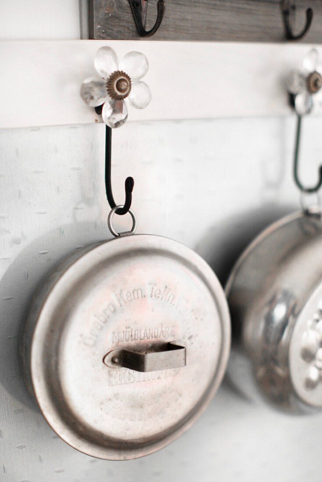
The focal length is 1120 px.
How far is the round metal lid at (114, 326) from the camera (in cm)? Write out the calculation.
Edges: (128, 234), (128, 459)
Actual size ≈ 16.4 cm
Apparent size = 459 − 234 = 225 px
Depth = focal length × actual size ÷ apparent size = 1120 × 16.4 ÷ 225 = 81.6 cm
